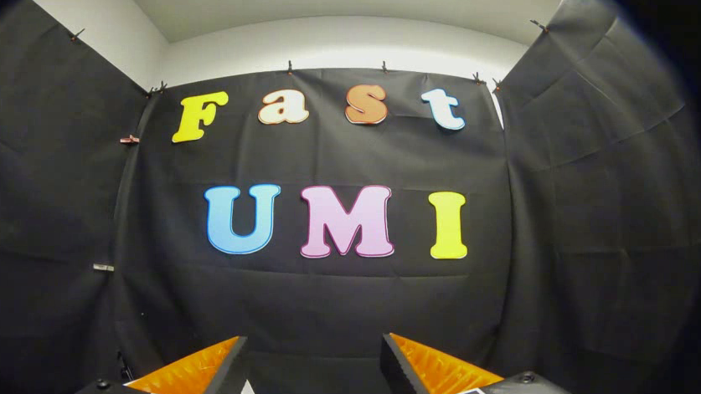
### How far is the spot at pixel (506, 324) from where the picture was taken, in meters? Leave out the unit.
0.906

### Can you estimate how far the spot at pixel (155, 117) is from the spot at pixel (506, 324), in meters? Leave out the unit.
2.269

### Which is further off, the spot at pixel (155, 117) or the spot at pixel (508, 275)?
spot at pixel (155, 117)

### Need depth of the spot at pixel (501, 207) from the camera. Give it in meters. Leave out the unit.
1.126

